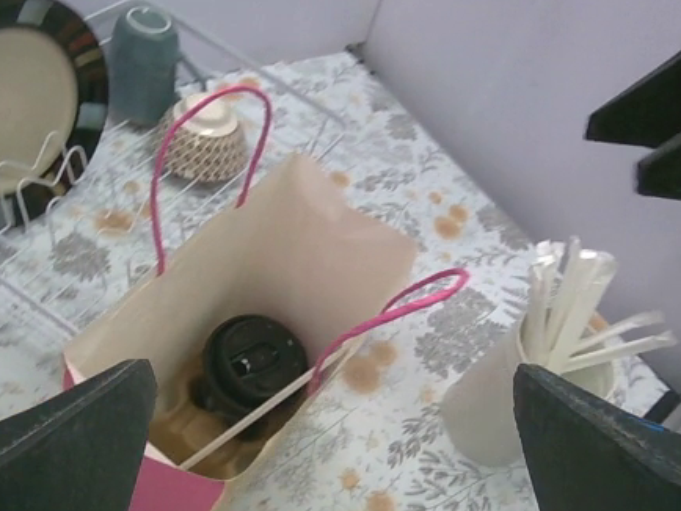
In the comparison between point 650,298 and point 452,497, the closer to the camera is point 452,497.
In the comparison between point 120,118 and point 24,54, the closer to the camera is point 24,54.
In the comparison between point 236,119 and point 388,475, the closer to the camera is point 388,475.
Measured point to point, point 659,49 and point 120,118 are 25.4 inches apart.
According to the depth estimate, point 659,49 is 28.8 inches from the camera.
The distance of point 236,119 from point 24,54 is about 9.5 inches.
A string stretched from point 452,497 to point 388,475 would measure 2.8 inches.
